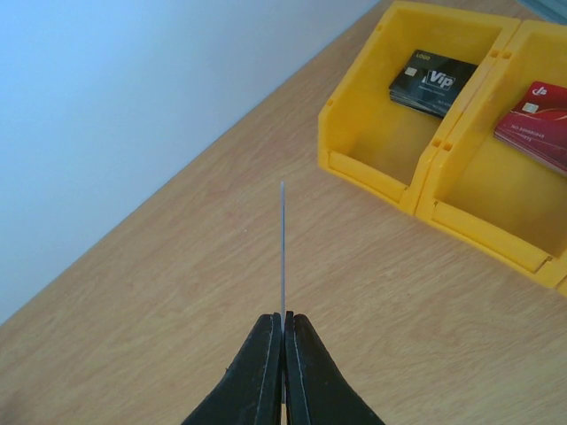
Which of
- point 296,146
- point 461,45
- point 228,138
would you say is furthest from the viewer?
point 228,138

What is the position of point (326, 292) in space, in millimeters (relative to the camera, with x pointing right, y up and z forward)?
(50, -90, 380)

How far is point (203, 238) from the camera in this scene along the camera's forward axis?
1.580 ft

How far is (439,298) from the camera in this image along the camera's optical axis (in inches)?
12.88

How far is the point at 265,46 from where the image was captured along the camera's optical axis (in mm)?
431

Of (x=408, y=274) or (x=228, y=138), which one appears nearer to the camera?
(x=408, y=274)

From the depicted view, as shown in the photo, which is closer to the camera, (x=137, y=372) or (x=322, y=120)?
(x=322, y=120)

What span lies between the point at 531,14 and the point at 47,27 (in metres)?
0.48

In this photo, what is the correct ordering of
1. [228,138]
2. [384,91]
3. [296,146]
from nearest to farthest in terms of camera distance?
1. [384,91]
2. [296,146]
3. [228,138]

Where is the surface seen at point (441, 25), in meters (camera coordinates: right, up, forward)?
(0.154, 0.177, 0.330)

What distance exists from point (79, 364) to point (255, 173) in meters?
0.40

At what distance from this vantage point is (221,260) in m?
0.46

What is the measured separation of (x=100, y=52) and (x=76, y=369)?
0.46 m

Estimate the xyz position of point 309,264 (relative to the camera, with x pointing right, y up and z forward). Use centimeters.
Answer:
(3.3, -6.2, 39.8)

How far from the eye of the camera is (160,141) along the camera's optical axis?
478 millimetres

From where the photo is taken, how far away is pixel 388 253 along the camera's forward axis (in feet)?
1.18

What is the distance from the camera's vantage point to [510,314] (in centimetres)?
29.8

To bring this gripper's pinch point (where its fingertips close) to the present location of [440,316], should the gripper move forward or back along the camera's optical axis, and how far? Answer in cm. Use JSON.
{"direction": "forward", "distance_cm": 22.8}

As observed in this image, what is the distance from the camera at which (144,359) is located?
1.558ft

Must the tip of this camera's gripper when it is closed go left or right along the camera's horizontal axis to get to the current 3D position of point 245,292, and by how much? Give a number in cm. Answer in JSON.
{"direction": "left", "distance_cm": 4.4}

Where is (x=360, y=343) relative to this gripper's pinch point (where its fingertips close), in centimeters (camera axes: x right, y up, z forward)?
(7.9, -10.1, 25.5)

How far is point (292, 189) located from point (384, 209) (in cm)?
11.7

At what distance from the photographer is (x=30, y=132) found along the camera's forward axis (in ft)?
1.26

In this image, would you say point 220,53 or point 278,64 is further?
point 278,64

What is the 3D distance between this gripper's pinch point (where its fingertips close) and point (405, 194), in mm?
259

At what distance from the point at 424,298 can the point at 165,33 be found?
0.38m

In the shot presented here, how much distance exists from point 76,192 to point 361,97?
15.69 inches
